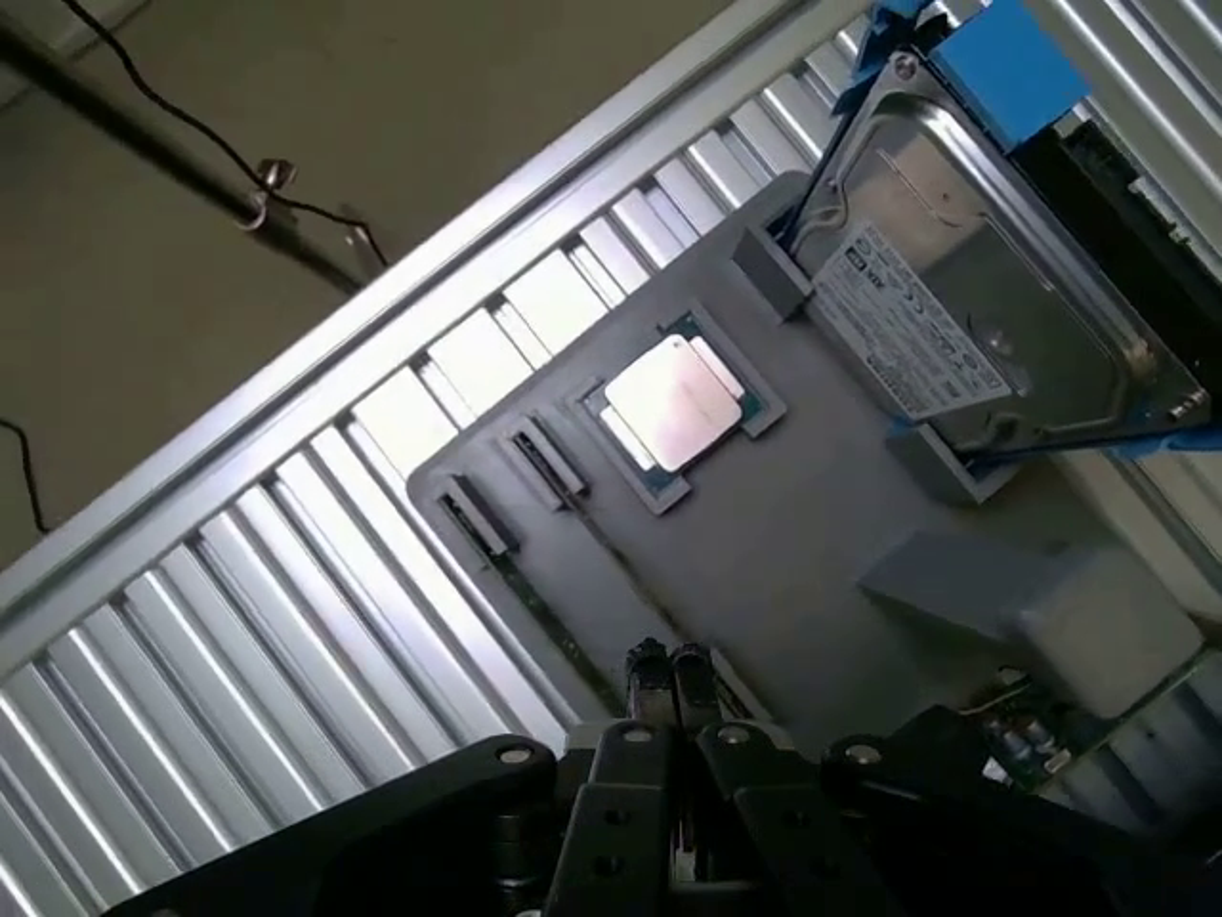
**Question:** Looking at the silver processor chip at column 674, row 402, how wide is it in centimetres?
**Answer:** Looks like 4.9 centimetres.

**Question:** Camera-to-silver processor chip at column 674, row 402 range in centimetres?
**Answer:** Looks like 28.2 centimetres.

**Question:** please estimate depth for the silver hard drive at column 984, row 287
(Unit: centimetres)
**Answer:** It's 17.6 centimetres away.

